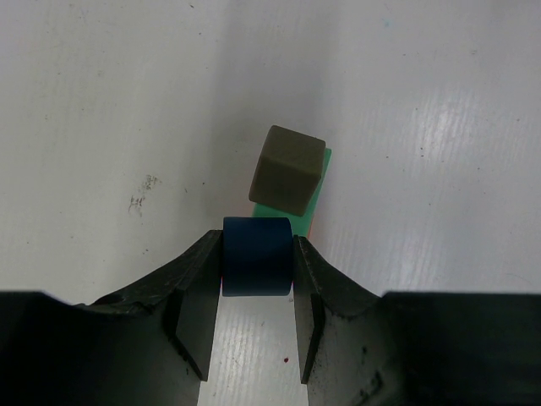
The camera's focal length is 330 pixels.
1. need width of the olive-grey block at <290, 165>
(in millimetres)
My estimate is 28 millimetres.
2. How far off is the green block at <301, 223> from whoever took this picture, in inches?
Looks like 6.6 inches.
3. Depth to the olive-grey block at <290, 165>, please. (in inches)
Roughly 5.8 inches.
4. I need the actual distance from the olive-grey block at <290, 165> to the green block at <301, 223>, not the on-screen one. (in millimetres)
Estimated: 34 millimetres.
